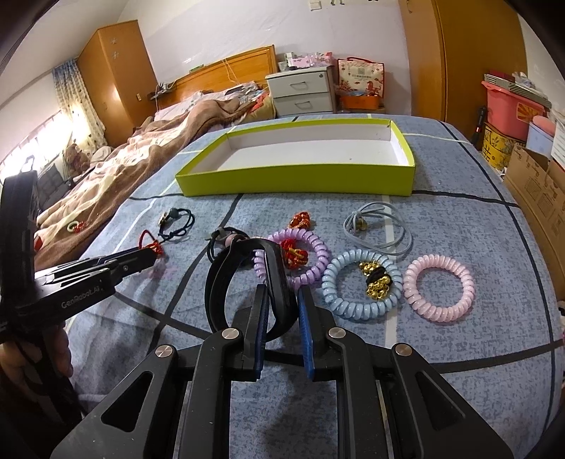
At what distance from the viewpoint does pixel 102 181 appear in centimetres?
66.8

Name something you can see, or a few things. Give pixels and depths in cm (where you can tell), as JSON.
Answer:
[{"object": "small bell", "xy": [361, 225], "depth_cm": 16.6}, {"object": "wide black band", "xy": [254, 282]}, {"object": "brown blanket", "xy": [148, 159]}, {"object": "white two-drawer nightstand", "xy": [300, 92], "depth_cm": 113.1}]

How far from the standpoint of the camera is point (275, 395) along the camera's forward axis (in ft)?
0.31

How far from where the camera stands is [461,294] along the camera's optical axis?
0.10 m

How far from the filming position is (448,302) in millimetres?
105

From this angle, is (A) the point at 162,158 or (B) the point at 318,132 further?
(A) the point at 162,158

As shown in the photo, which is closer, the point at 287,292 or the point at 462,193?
the point at 287,292

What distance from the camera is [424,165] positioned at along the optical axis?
0.21 meters

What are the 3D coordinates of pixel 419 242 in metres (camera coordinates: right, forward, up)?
(0.107, 0.144, -0.004)

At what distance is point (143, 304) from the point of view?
15.4cm

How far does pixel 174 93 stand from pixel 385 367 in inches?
98.95

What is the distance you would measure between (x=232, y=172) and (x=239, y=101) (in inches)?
52.03

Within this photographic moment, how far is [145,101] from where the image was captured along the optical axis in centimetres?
165.3

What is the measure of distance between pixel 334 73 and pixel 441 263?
5.521 ft

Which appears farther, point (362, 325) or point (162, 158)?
point (162, 158)

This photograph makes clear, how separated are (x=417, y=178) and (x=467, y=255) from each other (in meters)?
0.11

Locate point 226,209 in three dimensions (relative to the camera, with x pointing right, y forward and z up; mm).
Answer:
(-59, 226, 29)

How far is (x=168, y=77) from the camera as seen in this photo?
1.65 meters
